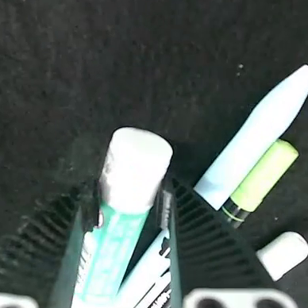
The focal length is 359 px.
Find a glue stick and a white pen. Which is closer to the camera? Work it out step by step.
Glue stick: pixel (132, 161), depth ≈ 11.5 cm
White pen: pixel (283, 249), depth ≈ 13.7 cm
Depths: 11.5 < 13.7
Closer: glue stick
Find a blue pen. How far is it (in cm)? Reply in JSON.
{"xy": [260, 134], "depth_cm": 11.6}
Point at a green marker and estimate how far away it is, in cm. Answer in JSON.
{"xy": [263, 178], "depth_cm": 12.3}
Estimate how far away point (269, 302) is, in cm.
7.7
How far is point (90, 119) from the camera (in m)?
0.12
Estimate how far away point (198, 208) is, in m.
0.11
